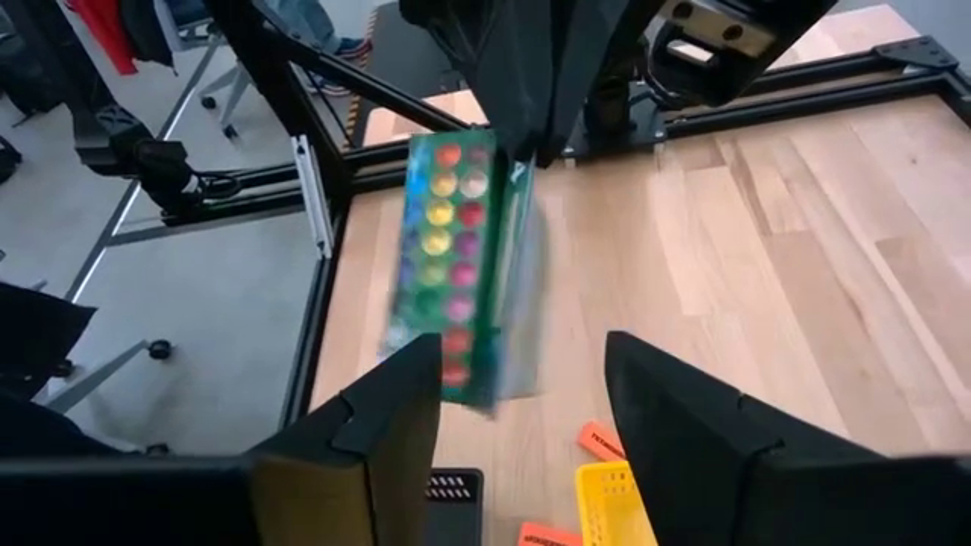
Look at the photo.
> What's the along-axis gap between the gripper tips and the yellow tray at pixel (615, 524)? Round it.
19 cm or so.
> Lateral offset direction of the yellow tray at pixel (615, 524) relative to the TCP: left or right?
The answer is right.
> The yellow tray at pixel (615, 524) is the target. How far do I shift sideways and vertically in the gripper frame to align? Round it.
Shift 9 cm right and 26 cm down.
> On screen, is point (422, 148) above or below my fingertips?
Point (422, 148) appears above the fingertips in the 2D image.
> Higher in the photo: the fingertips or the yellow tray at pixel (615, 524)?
The fingertips are higher in the photo.
